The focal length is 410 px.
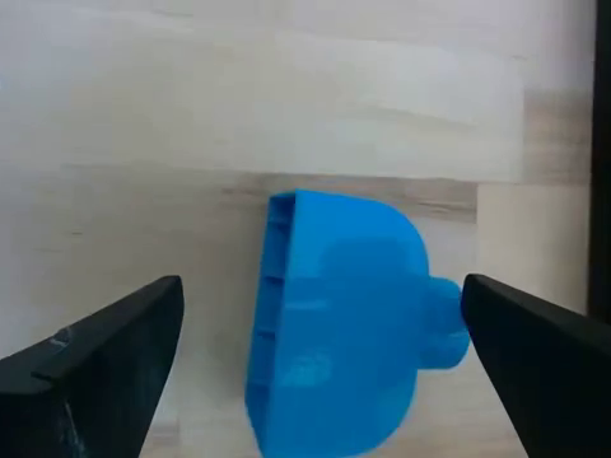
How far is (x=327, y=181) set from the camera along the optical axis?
13.1cm

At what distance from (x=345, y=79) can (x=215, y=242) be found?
66 mm

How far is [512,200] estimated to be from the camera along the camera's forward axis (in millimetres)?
148

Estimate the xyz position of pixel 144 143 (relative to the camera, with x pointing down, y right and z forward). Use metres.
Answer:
(-0.025, -0.047, 0.118)

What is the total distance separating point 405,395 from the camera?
10.5cm

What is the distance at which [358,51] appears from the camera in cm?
13.2

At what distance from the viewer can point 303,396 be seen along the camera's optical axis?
0.323 ft

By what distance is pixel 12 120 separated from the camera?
0.109 metres

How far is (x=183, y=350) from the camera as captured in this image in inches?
4.82

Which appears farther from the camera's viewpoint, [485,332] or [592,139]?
[592,139]

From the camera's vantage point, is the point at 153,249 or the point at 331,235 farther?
the point at 153,249

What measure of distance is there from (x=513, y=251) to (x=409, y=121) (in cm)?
6.0

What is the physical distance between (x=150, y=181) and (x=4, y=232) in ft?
0.135

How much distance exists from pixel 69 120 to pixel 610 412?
5.39 inches

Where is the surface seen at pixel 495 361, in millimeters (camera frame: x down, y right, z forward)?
(30, 43, 94)

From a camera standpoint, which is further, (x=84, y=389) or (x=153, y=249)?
(x=153, y=249)

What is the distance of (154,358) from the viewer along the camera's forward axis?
0.283ft
